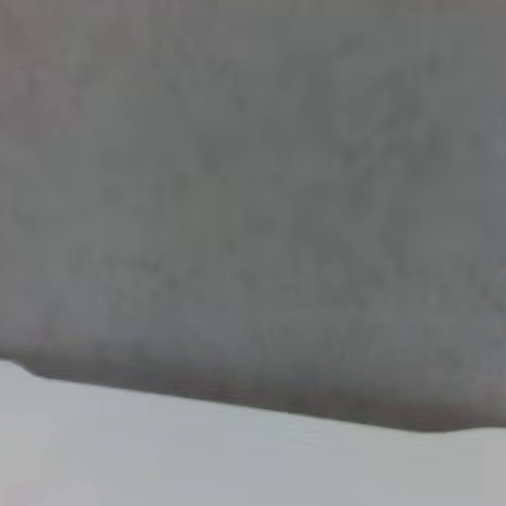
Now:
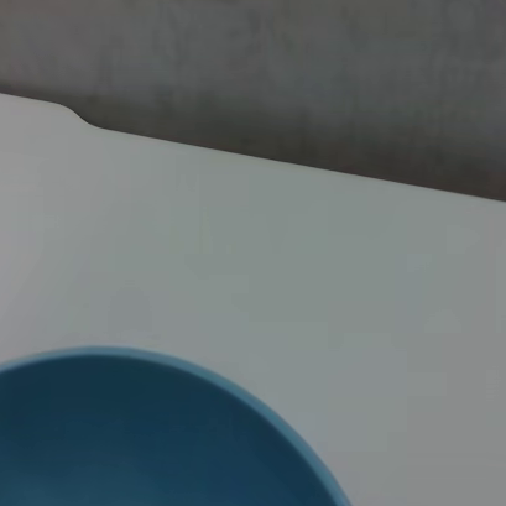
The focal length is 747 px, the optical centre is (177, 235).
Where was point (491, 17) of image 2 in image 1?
[356, 275]
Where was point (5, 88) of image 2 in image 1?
out of view
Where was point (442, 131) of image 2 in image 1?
[333, 370]
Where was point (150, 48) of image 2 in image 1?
[89, 307]
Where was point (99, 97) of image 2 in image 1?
[43, 352]
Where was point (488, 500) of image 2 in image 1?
out of view
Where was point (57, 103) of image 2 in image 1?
[5, 360]
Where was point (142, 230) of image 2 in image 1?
[74, 457]
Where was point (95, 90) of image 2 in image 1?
[40, 346]
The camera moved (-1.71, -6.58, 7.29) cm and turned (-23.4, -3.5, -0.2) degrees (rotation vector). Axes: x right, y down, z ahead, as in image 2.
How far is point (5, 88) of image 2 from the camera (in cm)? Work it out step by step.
Same point in image 1: out of view, so can't triangulate
Depth by eye: about 67.1 cm
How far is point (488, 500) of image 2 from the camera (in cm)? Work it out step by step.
Same point in image 1: out of view, so can't triangulate
Depth by eye: about 31.3 cm
